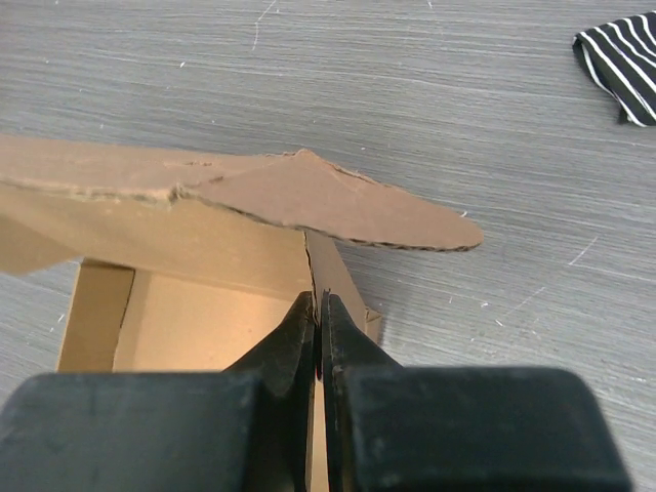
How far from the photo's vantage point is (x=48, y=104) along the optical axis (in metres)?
0.457

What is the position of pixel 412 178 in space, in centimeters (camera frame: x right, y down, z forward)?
(7.6, -6.0, 33.9)

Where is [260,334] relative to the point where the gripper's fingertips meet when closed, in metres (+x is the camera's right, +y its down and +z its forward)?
(-0.053, 0.057, 0.209)

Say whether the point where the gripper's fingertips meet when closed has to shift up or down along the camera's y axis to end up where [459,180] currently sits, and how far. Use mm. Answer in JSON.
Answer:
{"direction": "up", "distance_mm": 75}

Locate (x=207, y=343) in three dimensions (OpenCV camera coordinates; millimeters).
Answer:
(-106, 86, 371)

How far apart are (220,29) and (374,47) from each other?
0.162m

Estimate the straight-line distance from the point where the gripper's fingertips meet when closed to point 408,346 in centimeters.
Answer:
20.2

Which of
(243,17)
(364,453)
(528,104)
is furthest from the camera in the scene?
(243,17)

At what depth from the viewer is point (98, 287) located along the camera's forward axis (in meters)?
0.368

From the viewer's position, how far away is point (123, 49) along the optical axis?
0.434 metres

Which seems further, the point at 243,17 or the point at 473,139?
the point at 243,17

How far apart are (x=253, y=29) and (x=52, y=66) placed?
0.253 metres

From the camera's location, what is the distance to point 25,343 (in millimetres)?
434

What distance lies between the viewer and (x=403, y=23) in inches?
13.88

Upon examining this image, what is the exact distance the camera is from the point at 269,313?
35.8 centimetres

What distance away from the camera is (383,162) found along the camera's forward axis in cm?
34.7

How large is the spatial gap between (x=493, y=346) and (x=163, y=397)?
12.59 inches

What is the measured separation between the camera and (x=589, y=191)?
0.302m

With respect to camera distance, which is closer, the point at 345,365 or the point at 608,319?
the point at 345,365

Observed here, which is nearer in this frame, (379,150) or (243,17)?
(379,150)

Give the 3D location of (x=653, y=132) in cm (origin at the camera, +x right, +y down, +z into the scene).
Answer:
(24.5, -8.7, 29.5)

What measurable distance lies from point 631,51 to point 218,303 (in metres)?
0.383

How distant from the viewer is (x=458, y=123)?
333 millimetres

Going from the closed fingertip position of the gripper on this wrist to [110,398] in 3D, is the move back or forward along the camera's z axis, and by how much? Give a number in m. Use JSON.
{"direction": "back", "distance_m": 0.116}

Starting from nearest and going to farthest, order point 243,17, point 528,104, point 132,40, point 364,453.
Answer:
point 364,453
point 528,104
point 243,17
point 132,40

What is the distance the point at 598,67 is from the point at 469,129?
0.321 ft

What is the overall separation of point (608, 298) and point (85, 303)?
0.430 meters
